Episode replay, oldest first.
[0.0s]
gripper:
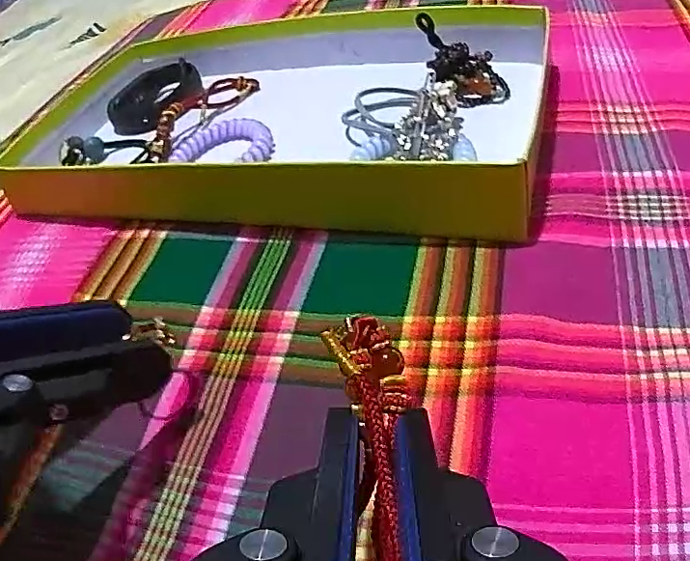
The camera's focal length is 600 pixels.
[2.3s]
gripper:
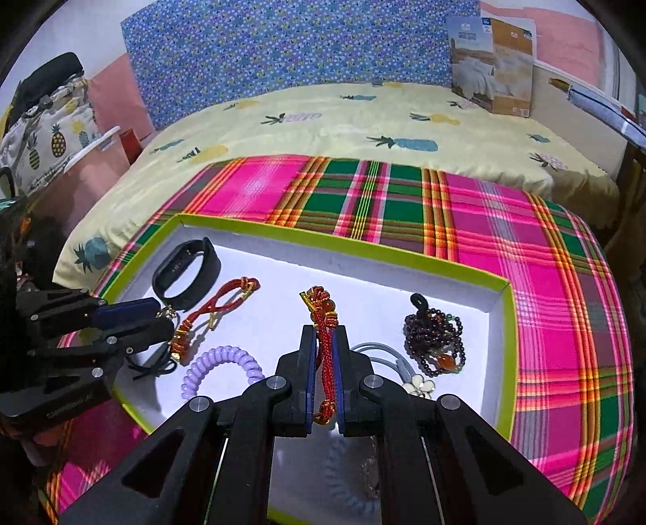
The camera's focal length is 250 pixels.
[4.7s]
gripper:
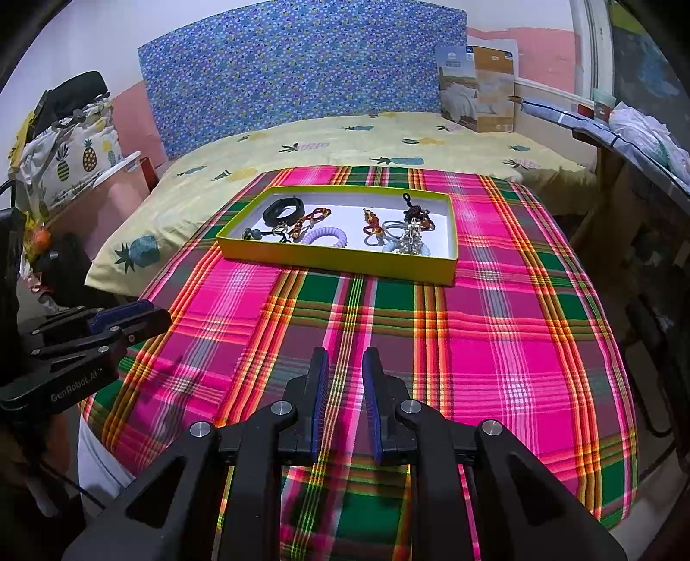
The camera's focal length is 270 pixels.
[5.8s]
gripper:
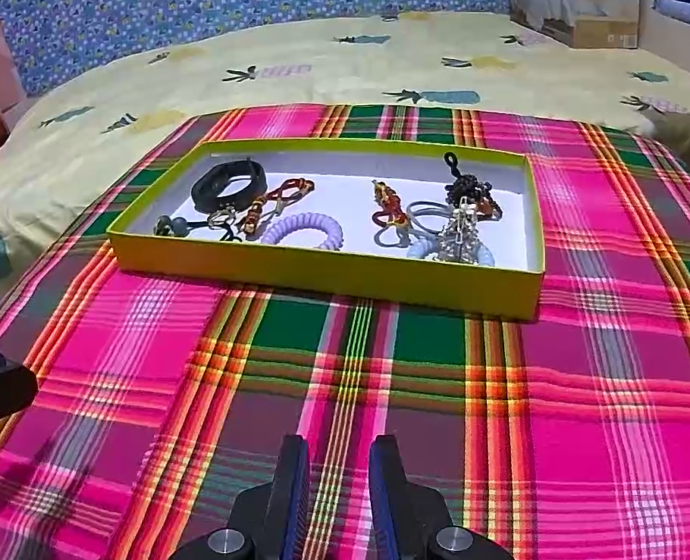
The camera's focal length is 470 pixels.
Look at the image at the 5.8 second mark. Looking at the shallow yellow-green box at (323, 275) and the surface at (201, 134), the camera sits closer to the shallow yellow-green box at (323, 275).
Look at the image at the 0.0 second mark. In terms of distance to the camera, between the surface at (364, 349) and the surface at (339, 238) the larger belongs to the surface at (339, 238).
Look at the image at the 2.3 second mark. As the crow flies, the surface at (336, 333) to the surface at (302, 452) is 0.07 m.
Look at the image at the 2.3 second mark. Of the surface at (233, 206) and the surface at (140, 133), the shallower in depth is the surface at (233, 206).
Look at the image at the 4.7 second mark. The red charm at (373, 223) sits 0.33 m from the camera.
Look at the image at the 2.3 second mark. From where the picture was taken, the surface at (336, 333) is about 0.11 m away.
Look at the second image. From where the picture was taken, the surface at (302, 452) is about 0.10 m away.
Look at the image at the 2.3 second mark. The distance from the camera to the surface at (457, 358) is 0.12 m.
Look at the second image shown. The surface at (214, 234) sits 0.20 m from the camera.
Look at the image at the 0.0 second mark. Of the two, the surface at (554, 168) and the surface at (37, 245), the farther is the surface at (37, 245).
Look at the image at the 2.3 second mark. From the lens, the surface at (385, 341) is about 0.14 m away.
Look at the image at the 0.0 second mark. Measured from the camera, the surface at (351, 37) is 0.32 m away.
